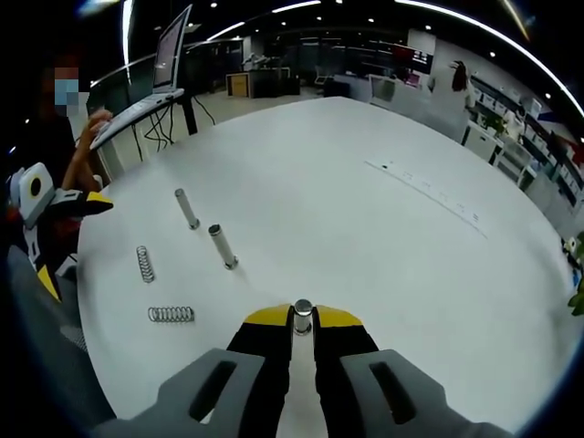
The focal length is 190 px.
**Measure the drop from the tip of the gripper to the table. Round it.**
2 in.

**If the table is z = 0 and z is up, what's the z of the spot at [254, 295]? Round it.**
0 in.

